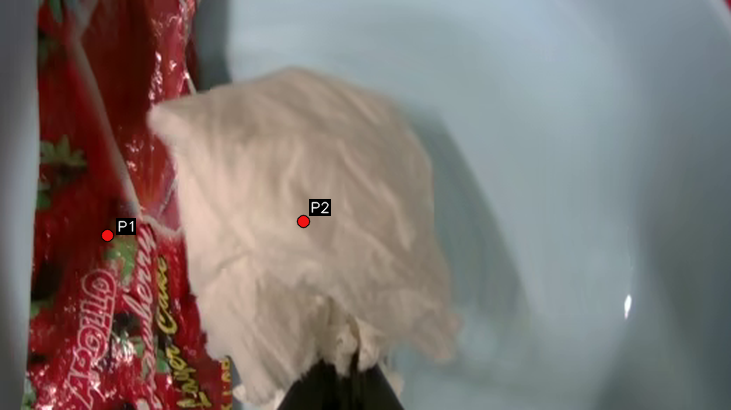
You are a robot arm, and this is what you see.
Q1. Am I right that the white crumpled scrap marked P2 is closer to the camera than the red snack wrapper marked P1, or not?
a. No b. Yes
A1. b. Yes

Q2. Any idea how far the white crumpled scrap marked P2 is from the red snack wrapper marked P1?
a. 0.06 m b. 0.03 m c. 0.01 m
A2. a. 0.06 m

